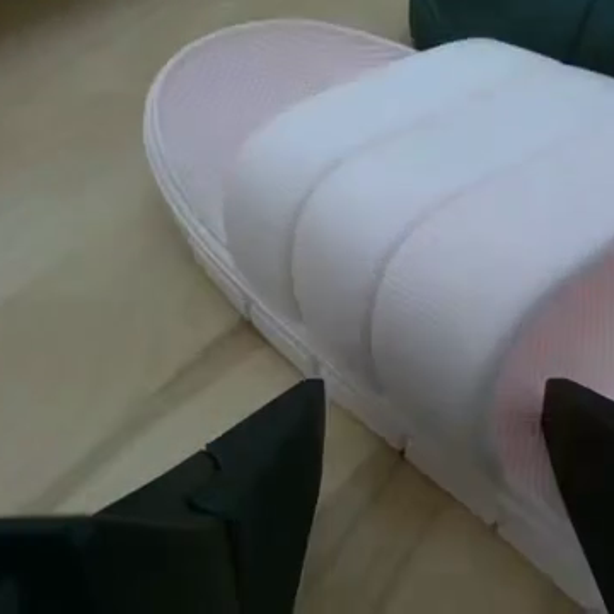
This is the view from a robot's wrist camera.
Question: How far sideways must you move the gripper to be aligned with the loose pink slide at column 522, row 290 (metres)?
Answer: 0.011 right

